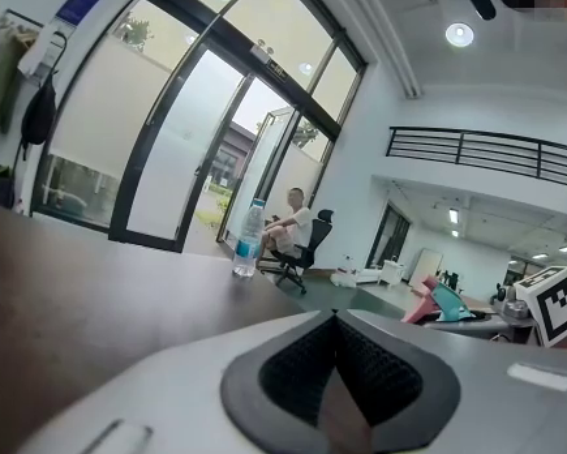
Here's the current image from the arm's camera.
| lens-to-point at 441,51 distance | 7ft |
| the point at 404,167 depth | 11ft |
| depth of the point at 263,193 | 9ft |
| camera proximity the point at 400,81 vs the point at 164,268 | the point at 164,268 |
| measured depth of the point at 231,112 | 7ft |
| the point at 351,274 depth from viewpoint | 12ft |
